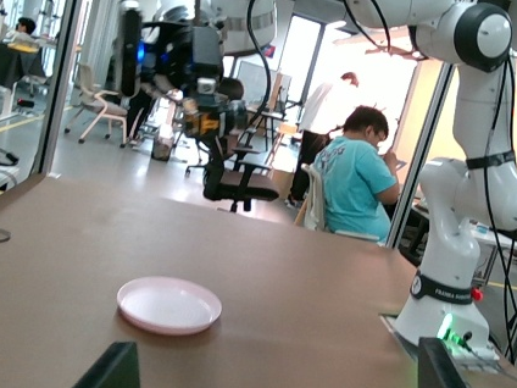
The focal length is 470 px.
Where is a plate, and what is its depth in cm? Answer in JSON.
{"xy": [159, 304], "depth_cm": 83.6}
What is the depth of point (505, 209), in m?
0.870
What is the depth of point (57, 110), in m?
1.290
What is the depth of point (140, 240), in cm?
109.7
